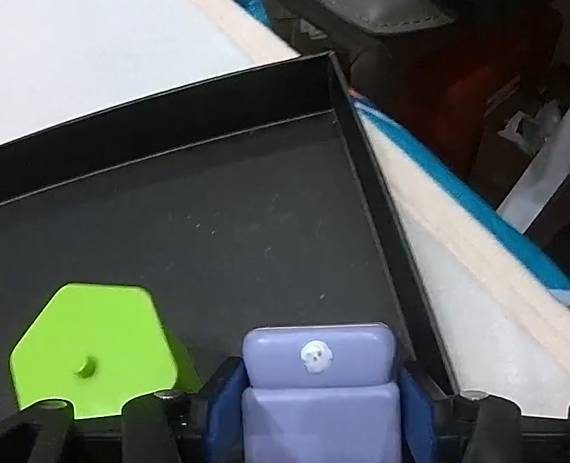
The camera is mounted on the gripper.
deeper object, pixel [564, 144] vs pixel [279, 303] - pixel [564, 144]
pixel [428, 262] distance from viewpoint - 0.198 m
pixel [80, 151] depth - 0.230 m
